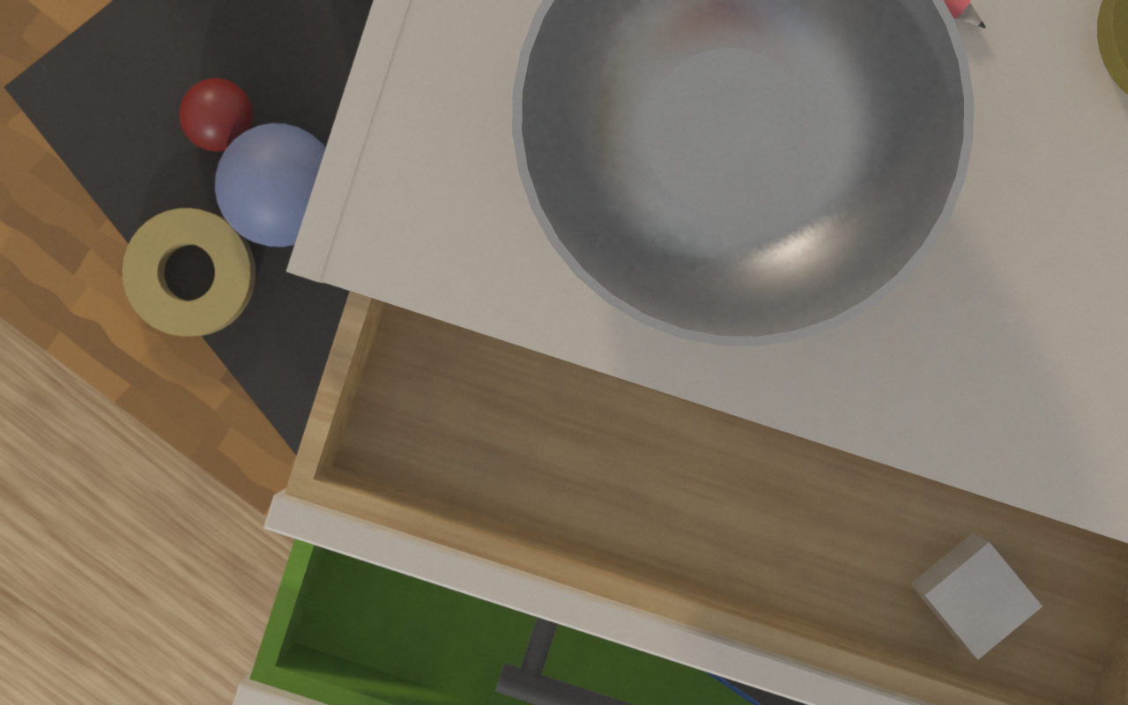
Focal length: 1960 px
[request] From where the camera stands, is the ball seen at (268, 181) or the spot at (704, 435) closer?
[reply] The spot at (704, 435), it seems.
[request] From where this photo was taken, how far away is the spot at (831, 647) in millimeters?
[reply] Around 686 mm.
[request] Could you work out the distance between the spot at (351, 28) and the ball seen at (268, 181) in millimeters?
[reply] My estimate is 118 mm.
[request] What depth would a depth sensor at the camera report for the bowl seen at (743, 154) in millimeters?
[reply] 653 mm.
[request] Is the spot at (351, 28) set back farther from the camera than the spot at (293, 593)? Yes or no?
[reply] Yes
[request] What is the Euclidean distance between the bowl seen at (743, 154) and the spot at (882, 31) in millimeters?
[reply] Somewhere around 61 mm.
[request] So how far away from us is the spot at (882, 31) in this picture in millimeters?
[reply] It's roughly 632 mm from the lens.
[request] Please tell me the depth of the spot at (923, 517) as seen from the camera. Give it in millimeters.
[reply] Around 742 mm.
